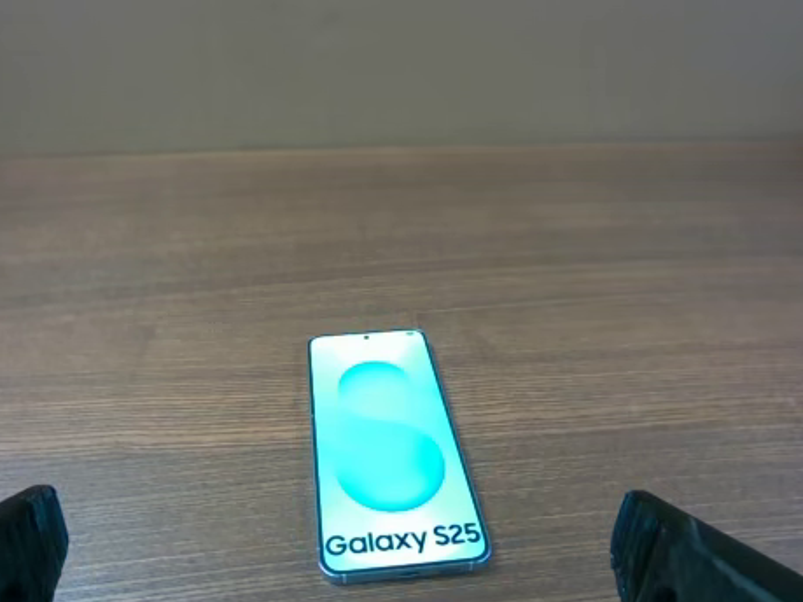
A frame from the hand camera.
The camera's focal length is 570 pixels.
Can you tell whether the phone is broader than 0.1 metres? True or false? False
Tell me the distance from the camera to the phone. Use m. Approx. 0.236 metres
